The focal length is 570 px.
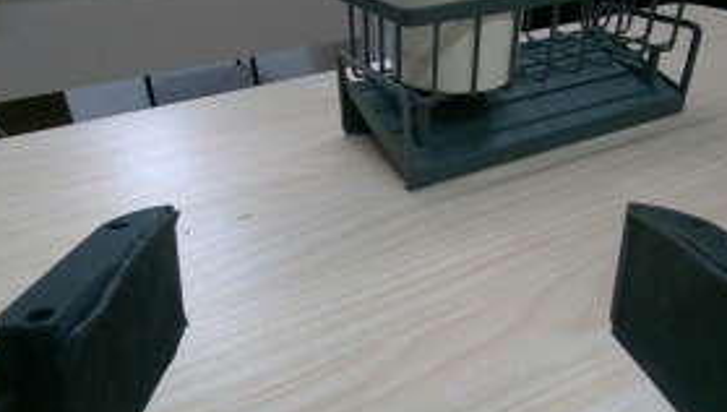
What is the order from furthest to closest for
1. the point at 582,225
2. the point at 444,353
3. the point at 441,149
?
the point at 441,149
the point at 582,225
the point at 444,353

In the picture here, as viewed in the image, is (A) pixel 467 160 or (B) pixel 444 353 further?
(A) pixel 467 160

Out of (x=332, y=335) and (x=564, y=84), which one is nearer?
(x=332, y=335)

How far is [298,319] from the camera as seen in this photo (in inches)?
9.87

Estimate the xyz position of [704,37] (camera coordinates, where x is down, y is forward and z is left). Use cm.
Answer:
(-18.0, 60.3, -36.4)

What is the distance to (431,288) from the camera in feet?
0.871

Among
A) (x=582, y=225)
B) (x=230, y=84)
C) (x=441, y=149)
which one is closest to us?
(x=582, y=225)

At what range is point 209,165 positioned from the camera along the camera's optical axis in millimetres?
383

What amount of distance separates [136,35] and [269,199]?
131.3cm

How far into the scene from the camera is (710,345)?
3.02 inches

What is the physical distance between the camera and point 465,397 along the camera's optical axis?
0.211 m

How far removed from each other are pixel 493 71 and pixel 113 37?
4.480ft

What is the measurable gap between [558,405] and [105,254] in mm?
179

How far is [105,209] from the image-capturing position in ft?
1.114

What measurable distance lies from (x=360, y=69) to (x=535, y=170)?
0.129 meters

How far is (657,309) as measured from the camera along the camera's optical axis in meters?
0.088

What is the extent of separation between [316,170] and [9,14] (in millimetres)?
1308

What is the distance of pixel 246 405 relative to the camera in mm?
212

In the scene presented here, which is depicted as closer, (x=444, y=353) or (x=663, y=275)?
(x=663, y=275)

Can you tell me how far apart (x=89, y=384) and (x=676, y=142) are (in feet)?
1.337

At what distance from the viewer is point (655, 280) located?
88 mm

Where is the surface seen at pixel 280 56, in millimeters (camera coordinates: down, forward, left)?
(-674, 2518, 375)

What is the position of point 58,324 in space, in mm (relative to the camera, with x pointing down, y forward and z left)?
(13, 63, 34)
